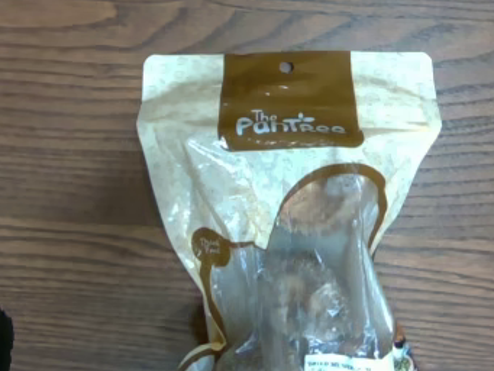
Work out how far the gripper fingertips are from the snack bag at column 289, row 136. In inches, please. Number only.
5.5
